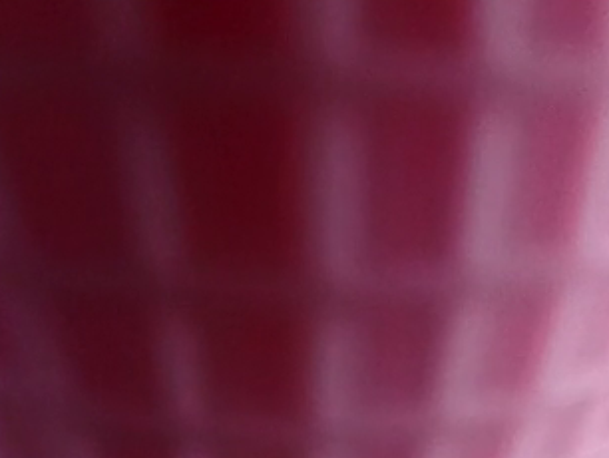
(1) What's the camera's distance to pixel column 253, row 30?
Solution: Roughly 3.3cm from the viewpoint.
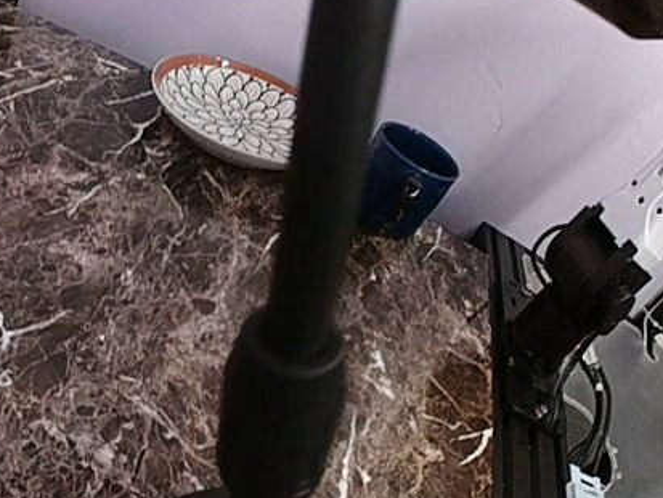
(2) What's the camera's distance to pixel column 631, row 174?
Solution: Roughly 62.1cm from the viewpoint.
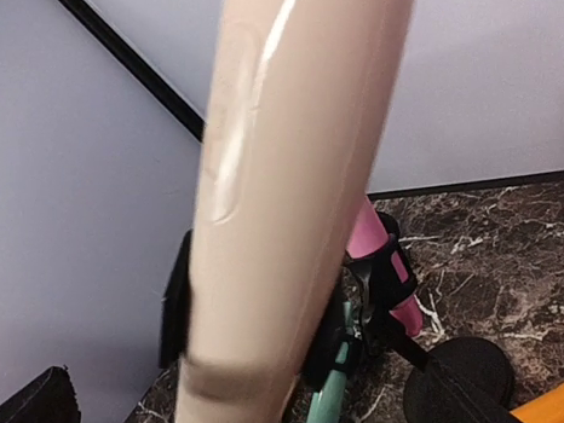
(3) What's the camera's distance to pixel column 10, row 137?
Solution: Roughly 65.4cm from the viewpoint.
